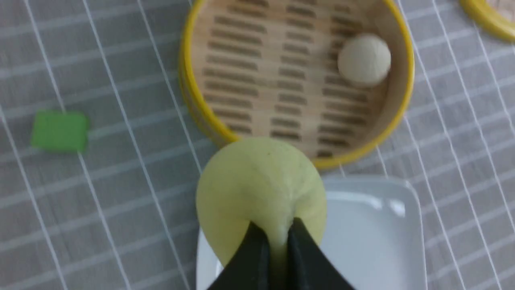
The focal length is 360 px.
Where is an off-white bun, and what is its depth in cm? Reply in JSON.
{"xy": [365, 55], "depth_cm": 34.7}
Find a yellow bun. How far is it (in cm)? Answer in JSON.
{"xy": [260, 187], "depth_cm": 10.7}
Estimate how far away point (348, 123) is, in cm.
36.8
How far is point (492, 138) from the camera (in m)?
0.449
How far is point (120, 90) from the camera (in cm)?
34.4
